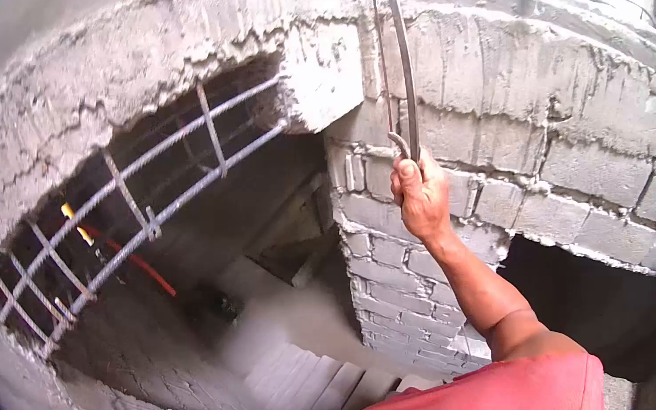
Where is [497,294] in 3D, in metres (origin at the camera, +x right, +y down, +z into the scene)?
(0.249, 0.138, 0.329)

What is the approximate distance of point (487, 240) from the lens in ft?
2.881

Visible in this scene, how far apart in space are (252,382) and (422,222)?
2.275 m

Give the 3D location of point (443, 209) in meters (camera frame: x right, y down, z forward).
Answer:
(0.145, 0.006, 0.320)

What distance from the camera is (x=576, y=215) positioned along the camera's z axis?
1.969 feet

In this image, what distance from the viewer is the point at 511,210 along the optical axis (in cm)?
73.1

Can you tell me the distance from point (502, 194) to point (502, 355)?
637 millimetres

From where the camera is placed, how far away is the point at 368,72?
71.8cm

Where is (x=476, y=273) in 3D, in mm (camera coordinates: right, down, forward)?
(209, 100, 335)

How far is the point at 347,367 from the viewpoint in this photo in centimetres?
164.9

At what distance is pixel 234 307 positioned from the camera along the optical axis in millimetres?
2885

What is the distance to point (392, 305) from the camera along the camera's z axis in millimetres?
1560

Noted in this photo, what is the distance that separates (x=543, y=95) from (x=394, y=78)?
0.420 metres

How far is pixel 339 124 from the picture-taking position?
0.910m

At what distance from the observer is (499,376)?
184mm

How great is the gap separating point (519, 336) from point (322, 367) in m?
1.892
